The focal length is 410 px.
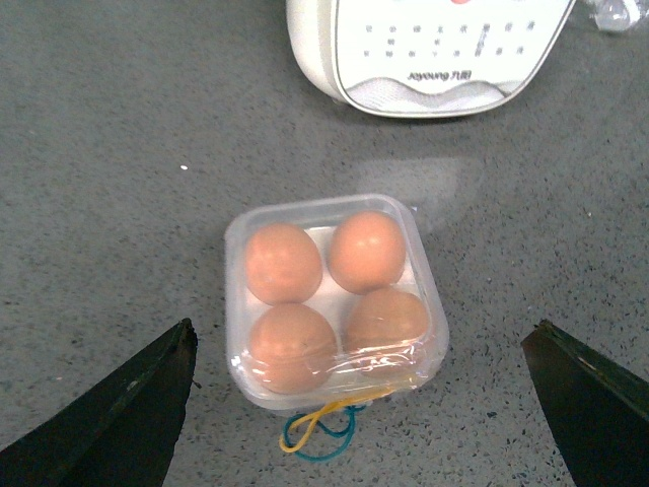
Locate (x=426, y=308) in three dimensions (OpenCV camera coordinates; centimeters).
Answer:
(4.5, 2.6, 17.6)

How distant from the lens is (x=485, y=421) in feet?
0.688

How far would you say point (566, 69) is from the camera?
0.387 m

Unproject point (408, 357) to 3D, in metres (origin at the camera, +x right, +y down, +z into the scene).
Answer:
(0.035, 0.045, 0.168)

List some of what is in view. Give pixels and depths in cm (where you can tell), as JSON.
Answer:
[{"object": "bands", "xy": [318, 430]}, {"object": "box", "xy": [335, 299], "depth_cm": 19.4}]

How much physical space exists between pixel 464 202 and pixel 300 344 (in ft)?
0.593

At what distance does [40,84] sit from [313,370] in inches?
14.92

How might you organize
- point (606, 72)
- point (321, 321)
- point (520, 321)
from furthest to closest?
point (606, 72), point (520, 321), point (321, 321)

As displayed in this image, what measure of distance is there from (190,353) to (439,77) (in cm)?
26.3

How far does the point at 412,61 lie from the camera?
27.3 centimetres

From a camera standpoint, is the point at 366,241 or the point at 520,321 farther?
the point at 520,321

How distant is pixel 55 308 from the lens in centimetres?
24.1

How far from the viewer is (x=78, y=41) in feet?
1.335

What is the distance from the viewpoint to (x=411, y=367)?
16.9 centimetres

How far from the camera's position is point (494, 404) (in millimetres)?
215

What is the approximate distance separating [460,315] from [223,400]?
144mm

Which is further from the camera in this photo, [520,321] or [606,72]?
[606,72]

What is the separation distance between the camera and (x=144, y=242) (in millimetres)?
268
